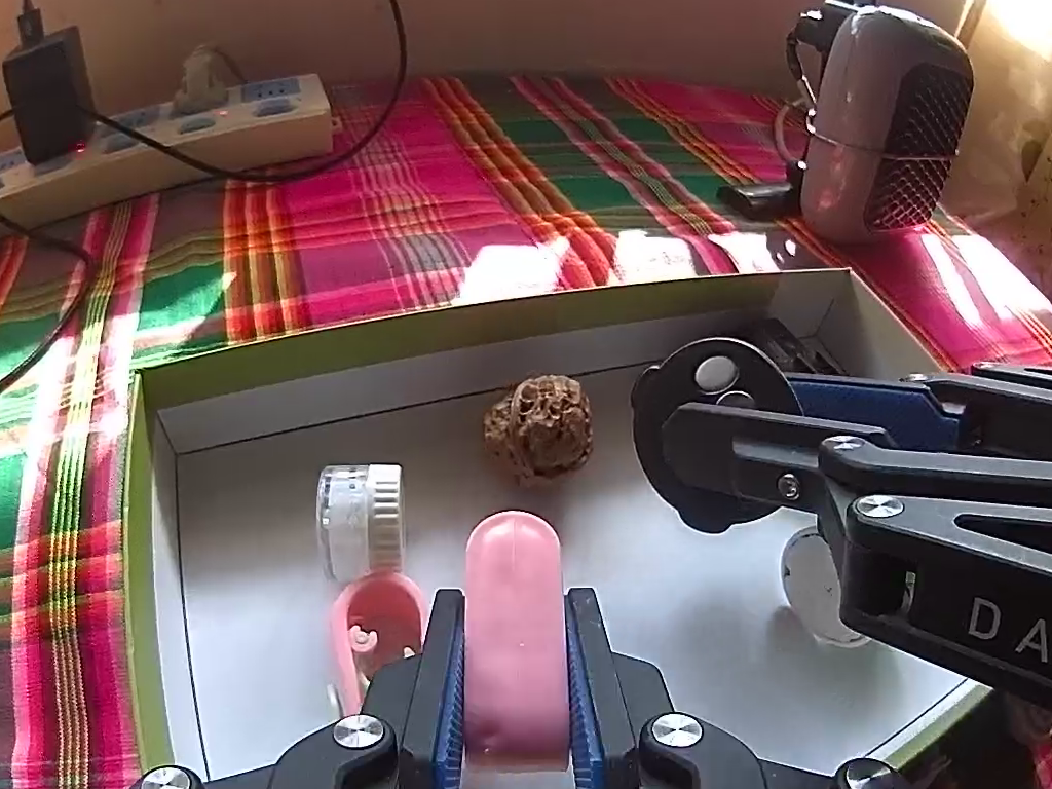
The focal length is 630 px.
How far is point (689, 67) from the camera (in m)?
0.443
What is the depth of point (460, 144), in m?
0.315
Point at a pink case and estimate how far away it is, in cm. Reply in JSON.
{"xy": [514, 554], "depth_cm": 11.6}
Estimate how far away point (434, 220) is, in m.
0.260
